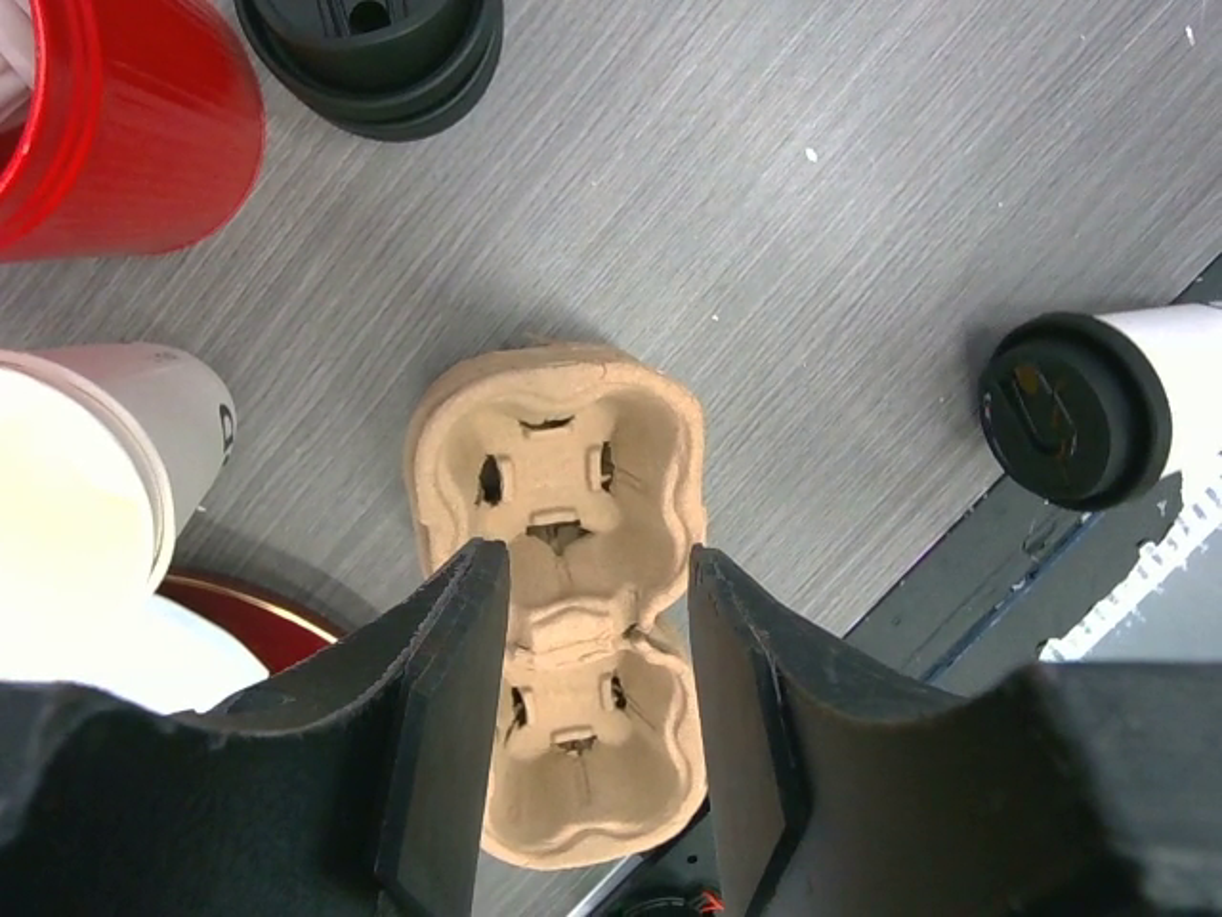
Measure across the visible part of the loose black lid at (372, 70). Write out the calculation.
Real size: about 7.8 cm
Edge pixels: (270, 70), (493, 70)
Size in pixels = 493 - 270 = 223 px
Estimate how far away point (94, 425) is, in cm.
19.1
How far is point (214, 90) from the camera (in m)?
0.238
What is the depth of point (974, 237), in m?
0.348
